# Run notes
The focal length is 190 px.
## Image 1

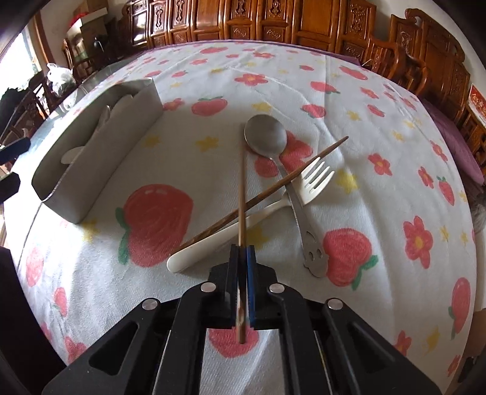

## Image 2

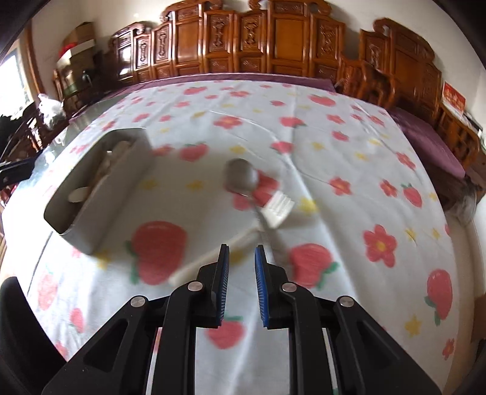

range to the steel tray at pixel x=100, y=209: 19cm
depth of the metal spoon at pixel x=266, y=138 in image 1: 18cm
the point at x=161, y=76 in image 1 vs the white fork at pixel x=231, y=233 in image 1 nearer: The white fork at pixel x=231, y=233 in image 1
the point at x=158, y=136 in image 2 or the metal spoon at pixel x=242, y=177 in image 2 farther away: The point at x=158, y=136 in image 2
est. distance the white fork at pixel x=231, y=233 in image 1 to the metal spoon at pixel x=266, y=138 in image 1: 10cm
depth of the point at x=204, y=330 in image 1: 6cm
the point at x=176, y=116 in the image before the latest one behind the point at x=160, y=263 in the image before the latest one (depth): 9cm
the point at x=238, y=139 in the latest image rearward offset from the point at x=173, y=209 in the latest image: 8cm
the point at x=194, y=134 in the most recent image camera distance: 32cm
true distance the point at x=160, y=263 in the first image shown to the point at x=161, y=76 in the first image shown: 39cm
